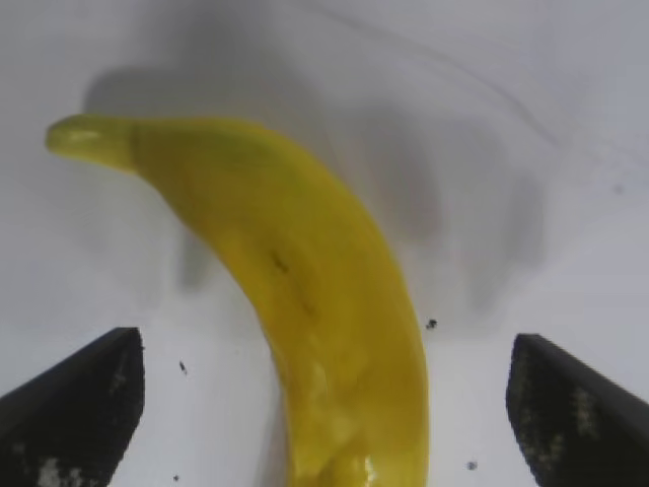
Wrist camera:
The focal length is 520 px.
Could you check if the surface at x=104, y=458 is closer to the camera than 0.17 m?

Yep.

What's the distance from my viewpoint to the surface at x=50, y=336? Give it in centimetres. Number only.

16.2

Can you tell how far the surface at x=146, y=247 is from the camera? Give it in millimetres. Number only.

160

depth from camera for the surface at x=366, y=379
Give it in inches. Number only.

4.5

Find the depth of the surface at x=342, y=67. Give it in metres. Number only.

0.148

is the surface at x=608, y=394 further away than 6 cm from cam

Yep.

